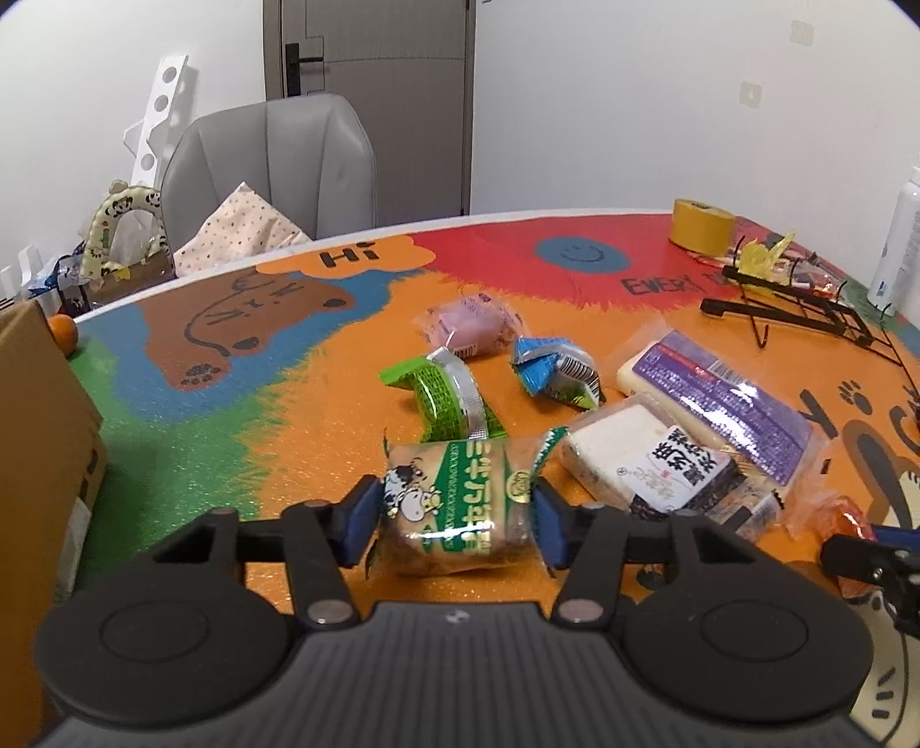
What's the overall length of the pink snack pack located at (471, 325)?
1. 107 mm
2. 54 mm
2
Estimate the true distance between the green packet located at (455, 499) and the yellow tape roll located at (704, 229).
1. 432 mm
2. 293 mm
1
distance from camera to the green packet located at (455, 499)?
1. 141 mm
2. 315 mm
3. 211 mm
1
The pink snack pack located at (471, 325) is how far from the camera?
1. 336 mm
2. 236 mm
2
